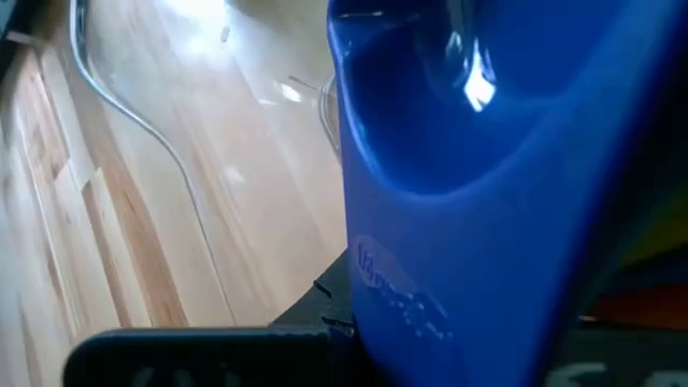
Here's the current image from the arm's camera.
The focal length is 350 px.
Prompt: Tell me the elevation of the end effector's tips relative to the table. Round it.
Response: About 6 centimetres

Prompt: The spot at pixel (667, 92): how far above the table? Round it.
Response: About 12 centimetres

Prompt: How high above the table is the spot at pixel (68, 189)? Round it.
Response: About 0 centimetres

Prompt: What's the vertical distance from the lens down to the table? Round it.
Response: About 15 centimetres

